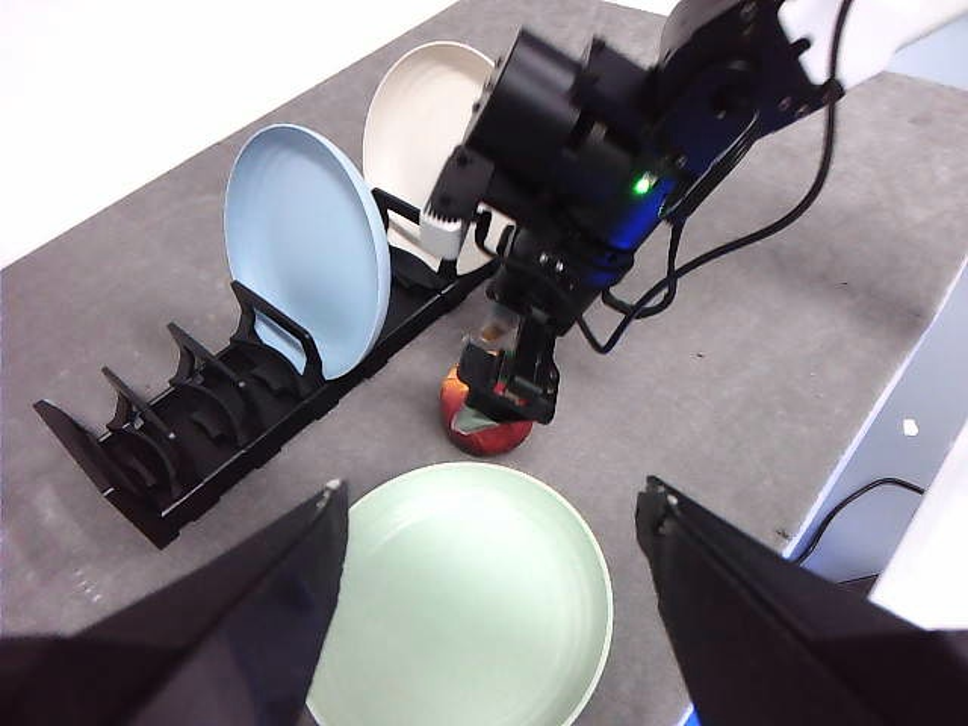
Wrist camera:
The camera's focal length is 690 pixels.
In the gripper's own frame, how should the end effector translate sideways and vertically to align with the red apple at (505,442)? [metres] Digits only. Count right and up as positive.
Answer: (0.008, -0.166)
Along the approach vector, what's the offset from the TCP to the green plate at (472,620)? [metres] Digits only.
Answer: 0.247
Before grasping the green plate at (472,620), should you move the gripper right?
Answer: nope
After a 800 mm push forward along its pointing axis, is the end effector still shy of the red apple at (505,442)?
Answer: nope
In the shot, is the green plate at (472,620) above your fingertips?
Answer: nope
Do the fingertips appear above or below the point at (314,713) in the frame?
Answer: above
